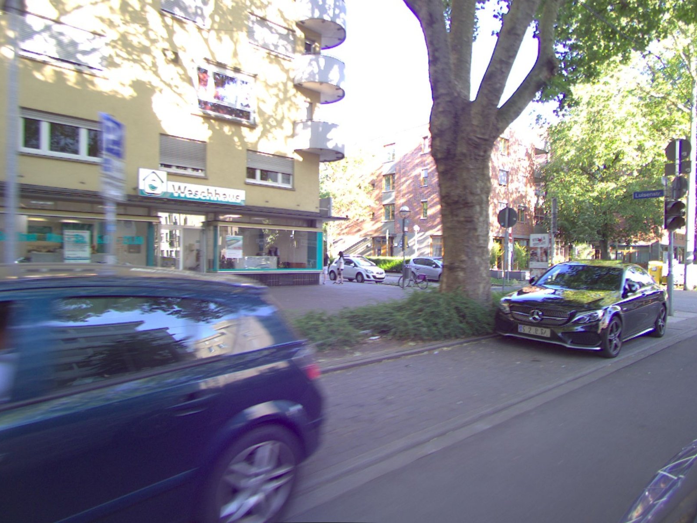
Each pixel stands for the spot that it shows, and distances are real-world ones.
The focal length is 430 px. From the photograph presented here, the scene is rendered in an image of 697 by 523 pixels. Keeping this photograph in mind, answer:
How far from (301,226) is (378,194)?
91.9 ft

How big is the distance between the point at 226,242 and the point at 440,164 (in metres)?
10.3

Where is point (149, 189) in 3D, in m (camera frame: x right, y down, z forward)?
(-6.59, -2.30, 13.93)

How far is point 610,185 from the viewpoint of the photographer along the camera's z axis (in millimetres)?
41536

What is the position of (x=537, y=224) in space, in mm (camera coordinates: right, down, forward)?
(19546, -3711, 46111)

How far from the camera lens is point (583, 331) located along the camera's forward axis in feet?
22.2

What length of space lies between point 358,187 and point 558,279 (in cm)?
3314

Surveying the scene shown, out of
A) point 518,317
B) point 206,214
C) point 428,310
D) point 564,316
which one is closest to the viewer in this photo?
point 564,316

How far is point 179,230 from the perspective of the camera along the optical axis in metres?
19.5

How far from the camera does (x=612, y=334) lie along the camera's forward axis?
6.84 metres

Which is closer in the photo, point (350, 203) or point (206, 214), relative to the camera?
point (206, 214)

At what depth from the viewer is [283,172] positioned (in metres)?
19.0

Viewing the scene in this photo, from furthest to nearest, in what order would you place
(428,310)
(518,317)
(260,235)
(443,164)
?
(260,235)
(443,164)
(428,310)
(518,317)

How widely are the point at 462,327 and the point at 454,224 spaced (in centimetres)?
193

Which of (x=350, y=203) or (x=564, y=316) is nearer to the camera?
(x=564, y=316)

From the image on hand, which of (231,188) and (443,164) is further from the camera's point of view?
(231,188)

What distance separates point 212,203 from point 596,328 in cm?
1250

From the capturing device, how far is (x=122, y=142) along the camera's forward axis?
4832 millimetres

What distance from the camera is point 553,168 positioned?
146 feet

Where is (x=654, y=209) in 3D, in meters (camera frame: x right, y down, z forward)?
(27.68, -4.52, 40.89)

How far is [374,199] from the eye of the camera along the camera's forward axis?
41.4 metres

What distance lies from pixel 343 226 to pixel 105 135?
45.7 metres

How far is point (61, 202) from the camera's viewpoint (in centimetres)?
1484
